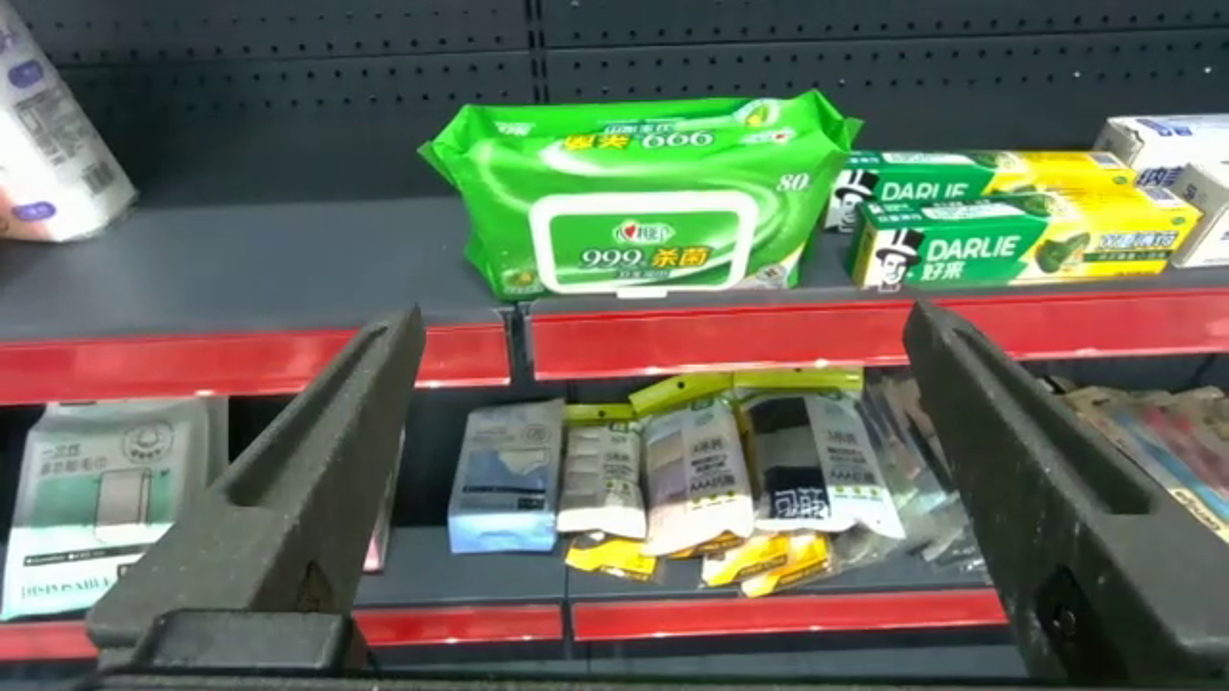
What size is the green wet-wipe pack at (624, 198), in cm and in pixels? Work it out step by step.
Physical size ≈ 18.4 cm
Edges: (465, 205), (830, 190)
Apparent size = √((830 − 465)² + (205 − 190)²) = 365 px
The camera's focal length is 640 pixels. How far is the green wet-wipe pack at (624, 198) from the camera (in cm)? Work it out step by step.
Distance = focal length × physical size / apparent size = 640 × 18.4 / 365 = 32.3 cm
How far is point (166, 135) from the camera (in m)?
0.560
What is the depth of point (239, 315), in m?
0.385
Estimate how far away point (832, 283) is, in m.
0.385
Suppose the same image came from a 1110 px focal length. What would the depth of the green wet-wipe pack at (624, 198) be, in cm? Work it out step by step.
Distance = focal length × physical size / apparent size = 1110 × 18.4 / 365 = 56.0 cm
